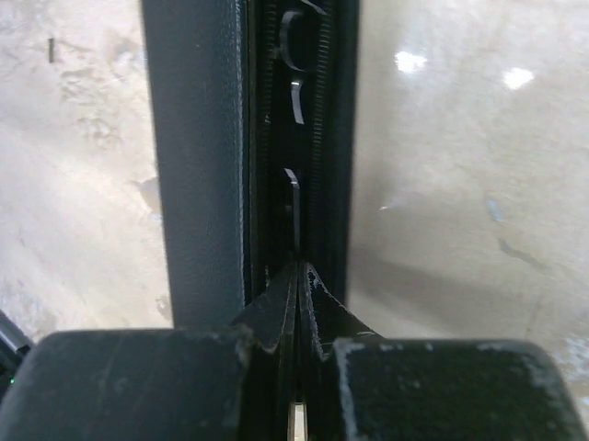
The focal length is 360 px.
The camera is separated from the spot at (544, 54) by 0.109 metres.
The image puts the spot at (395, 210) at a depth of 0.147 metres.
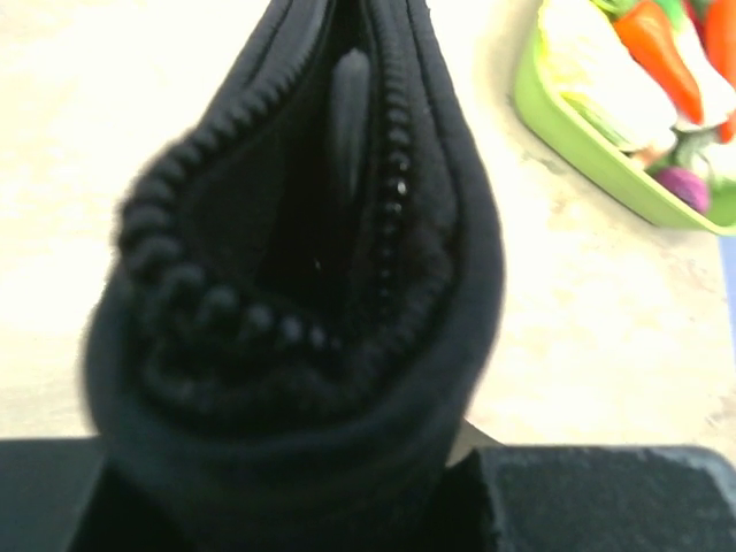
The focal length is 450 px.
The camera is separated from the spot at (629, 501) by 0.031 metres.
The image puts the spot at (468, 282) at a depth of 0.066 metres.
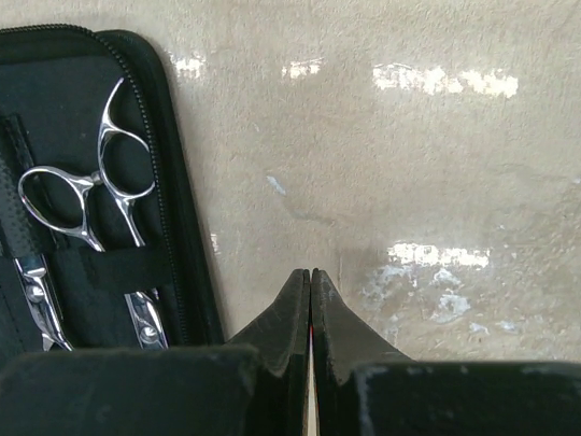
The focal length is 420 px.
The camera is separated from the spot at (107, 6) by 0.155 metres.
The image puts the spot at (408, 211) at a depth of 0.164 metres.
